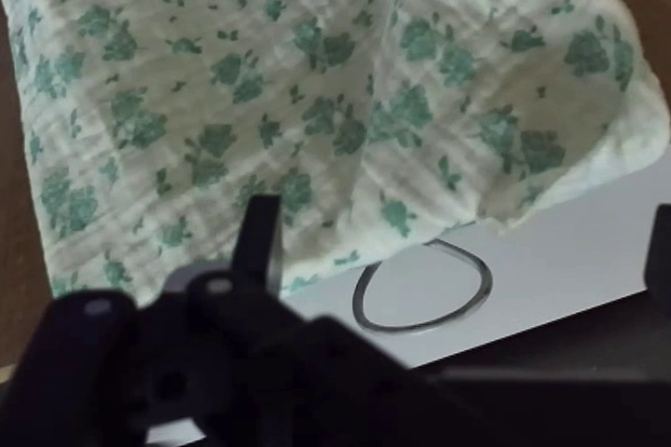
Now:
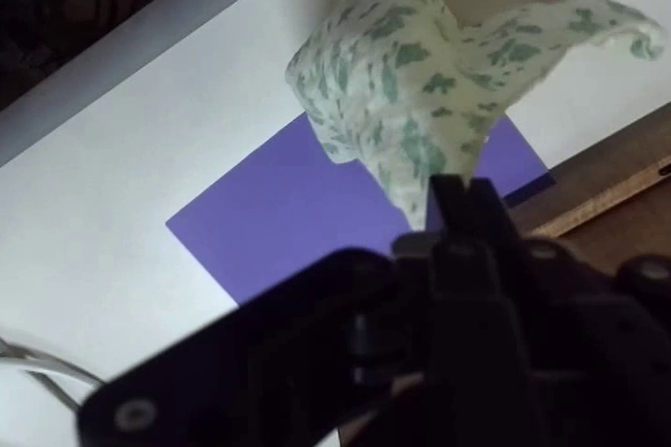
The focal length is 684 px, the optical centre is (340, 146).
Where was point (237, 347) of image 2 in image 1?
on the gripper
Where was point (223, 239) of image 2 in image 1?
out of view
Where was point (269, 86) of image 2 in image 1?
out of view
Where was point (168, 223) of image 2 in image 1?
out of view
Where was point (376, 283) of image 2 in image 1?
on the gripper
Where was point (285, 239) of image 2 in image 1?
out of view
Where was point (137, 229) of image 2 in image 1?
out of view
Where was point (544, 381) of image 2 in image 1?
on the gripper
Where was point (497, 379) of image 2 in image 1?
on the gripper
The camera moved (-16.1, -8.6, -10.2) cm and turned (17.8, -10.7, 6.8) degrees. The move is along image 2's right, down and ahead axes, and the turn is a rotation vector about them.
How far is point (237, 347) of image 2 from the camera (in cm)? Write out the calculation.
Match in image 1: it moves with the camera, so can't triangulate
Depth ≈ 9.8 cm
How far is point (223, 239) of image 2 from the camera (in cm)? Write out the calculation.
Match in image 1: out of view, so can't triangulate
Depth ≈ 54.4 cm
